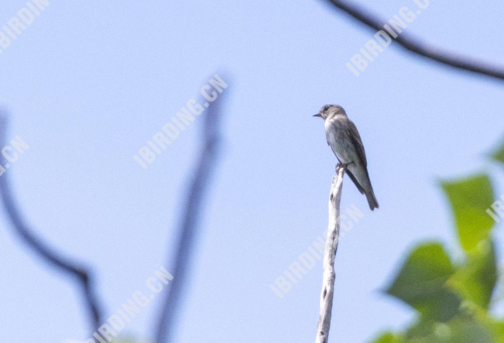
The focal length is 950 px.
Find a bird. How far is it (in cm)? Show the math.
Location: (347, 149)
Edge pixels: (327, 105), (375, 208)
Apparent span = sqrt((375 - 327)**2 + (208 - 105)**2) = 114 px
Real span ~ 13.0 cm
Depth = focal length * real span / apparent span = 950 * 13.0 / 114 = 108.3 cm
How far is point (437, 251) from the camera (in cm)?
43.7
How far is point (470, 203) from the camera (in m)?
0.44
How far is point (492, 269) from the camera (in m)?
0.44
